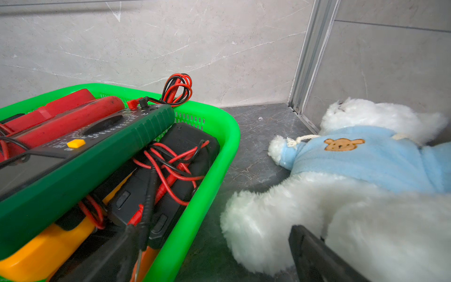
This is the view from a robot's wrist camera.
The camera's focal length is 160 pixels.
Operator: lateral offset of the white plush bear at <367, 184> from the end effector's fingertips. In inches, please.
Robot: 5.6 inches right, approximately.
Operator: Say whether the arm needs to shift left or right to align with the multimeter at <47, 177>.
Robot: The multimeter at <47, 177>? left.
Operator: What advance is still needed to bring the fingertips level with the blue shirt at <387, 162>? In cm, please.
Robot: The blue shirt at <387, 162> is 6.8 centimeters ahead.
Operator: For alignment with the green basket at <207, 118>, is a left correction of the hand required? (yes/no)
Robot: yes
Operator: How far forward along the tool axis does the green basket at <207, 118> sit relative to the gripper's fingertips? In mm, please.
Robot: 165 millimeters more.
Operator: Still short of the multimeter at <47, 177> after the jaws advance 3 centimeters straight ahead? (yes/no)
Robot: no
